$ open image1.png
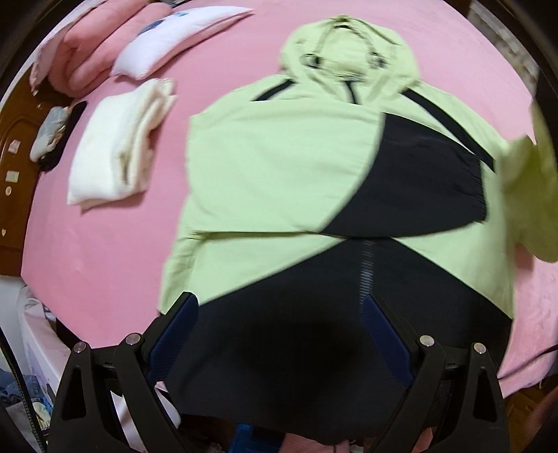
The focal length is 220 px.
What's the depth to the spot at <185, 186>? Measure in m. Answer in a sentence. I'd say 0.30m.
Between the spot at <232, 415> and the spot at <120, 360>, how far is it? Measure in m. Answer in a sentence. It comes to 0.25m.
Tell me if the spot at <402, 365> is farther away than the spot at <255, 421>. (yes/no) no
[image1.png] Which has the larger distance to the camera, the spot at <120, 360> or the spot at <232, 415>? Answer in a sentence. The spot at <232, 415> lies farther out.
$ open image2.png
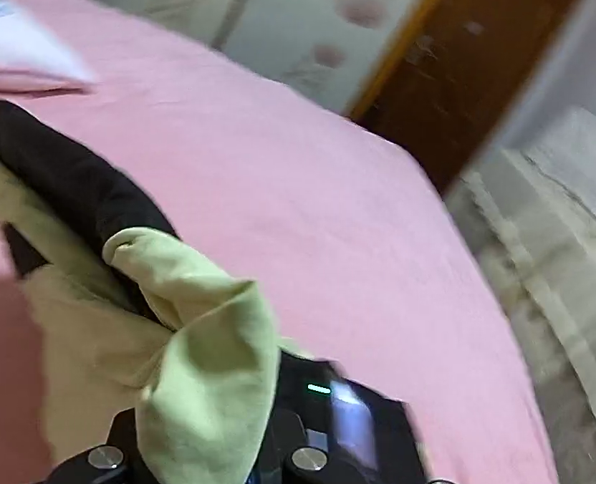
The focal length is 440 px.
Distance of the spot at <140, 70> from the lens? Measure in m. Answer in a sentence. Its depth is about 0.98m.
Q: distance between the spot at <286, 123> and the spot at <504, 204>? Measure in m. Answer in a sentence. My estimate is 1.01m.
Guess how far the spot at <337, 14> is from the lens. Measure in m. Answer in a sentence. Its depth is about 2.02m.
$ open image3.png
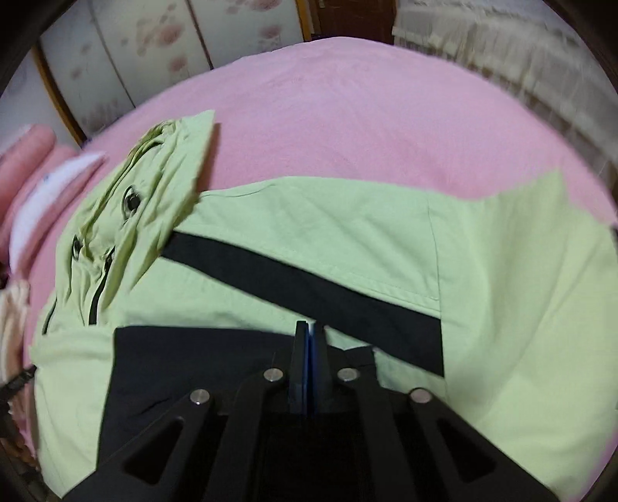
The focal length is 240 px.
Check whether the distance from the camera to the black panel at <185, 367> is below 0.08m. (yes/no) no
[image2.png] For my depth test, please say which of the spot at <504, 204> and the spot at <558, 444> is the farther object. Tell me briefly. Probably the spot at <504, 204>.
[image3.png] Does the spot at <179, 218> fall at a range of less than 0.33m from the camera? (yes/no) yes
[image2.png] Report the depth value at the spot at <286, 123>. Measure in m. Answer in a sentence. That's 1.17m.
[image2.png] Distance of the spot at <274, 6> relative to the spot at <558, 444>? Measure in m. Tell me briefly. approx 2.11m
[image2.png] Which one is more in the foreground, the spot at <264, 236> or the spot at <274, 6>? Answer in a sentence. The closer one is the spot at <264, 236>.
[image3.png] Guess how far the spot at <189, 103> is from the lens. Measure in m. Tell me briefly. 0.42m, roughly.
